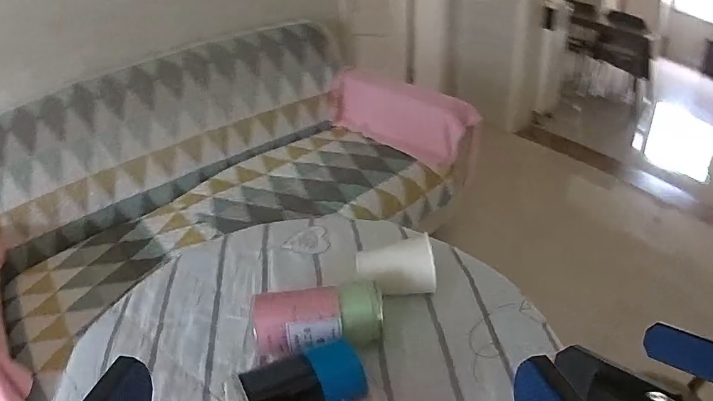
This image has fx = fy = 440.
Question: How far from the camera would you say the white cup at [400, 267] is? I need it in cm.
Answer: 48.7cm.

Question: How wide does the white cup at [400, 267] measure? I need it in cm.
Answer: 5.7cm.

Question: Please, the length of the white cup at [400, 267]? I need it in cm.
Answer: 8.7cm.

